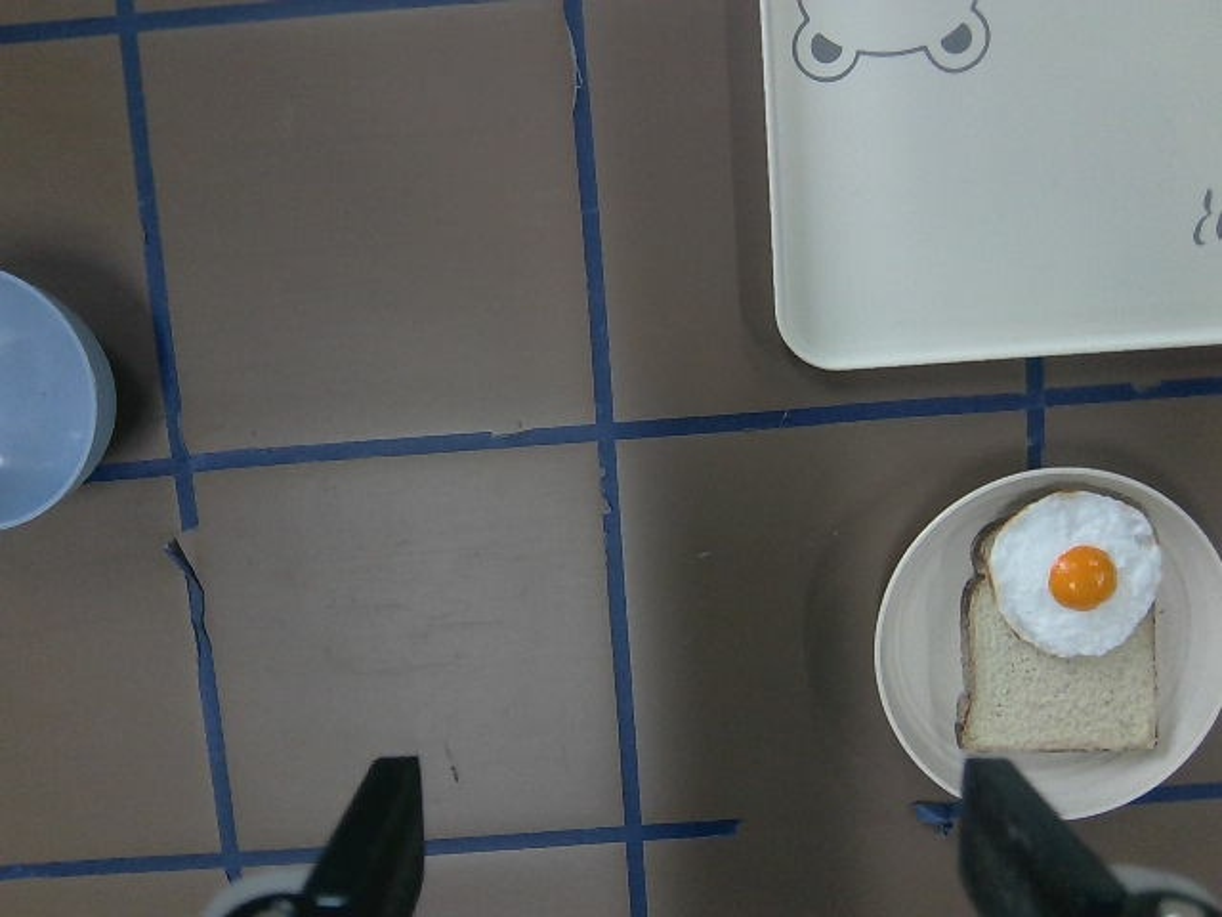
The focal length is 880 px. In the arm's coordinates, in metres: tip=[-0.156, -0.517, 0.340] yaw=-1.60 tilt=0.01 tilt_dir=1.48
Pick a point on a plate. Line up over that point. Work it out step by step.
Plate: pixel (919, 669)
Going straight down, the gripper lands at: (643, 498)
Offset right in the picture: about 0.158 m
Offset up in the picture: about -0.099 m
Picture right, in the arm's axes = (cos(yaw), sin(yaw)) = (cos(-1.60), sin(-1.60)) = (-0.029, -1.000)
Picture up, in the arm's axes = (-sin(yaw), cos(yaw)) = (1.000, -0.029)
Move = offset right * picture right + offset up * picture up = 0.158 * (-0.029, -1.000) + (-0.099) * (1.000, -0.029) = (-0.104, -0.155) m
Target = tip + move = (-0.156, -0.517) + (-0.104, -0.155) = (-0.260, -0.672) m
Length of the move = sqrt((-0.104)^2 + (-0.155)^2) = 0.187 m
Already lined up (within 0.02 m)? 0.187 >= 0.02, so no
